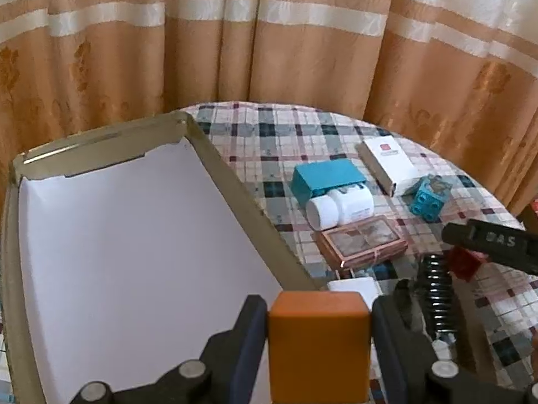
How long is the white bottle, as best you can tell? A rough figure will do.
6 cm.
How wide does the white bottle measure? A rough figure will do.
3 cm.
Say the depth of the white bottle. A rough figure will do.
30 cm.
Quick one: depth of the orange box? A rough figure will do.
11 cm.
